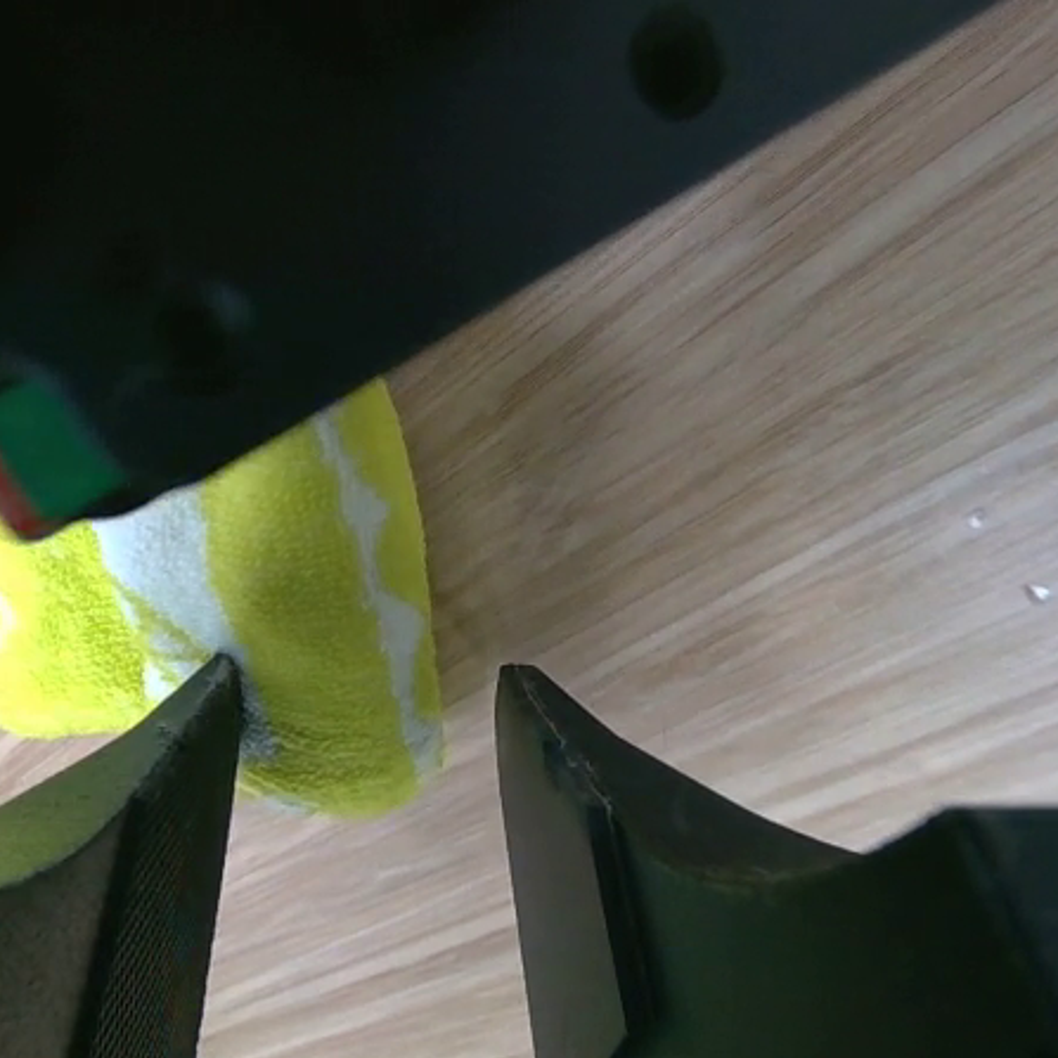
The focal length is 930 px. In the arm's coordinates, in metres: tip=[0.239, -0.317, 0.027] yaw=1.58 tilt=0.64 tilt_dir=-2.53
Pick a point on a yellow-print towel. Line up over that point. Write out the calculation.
Yellow-print towel: at (287, 562)
Going straight down, the gripper lands at: (376, 686)
Gap right in the image: about -0.007 m
Gap up in the image: about 0.026 m
Image right, in the arm's axes = (cos(yaw), sin(yaw)) = (cos(1.58), sin(1.58)) = (-0.009, 1.000)
Image up, in the arm's axes = (-sin(yaw), cos(yaw)) = (-1.000, -0.009)
Move = gap right * image right + gap up * image up = -0.007 * (-0.009, 1.000) + 0.026 * (-1.000, -0.009) = (-0.026, -0.007) m
Target = tip + move = (0.239, -0.317) + (-0.026, -0.007) = (0.213, -0.324) m
Length of the move = sqrt((-0.026)^2 + (-0.007)^2) = 0.027 m
Already lined up (within 0.02 m)? 0.027 >= 0.02, so no
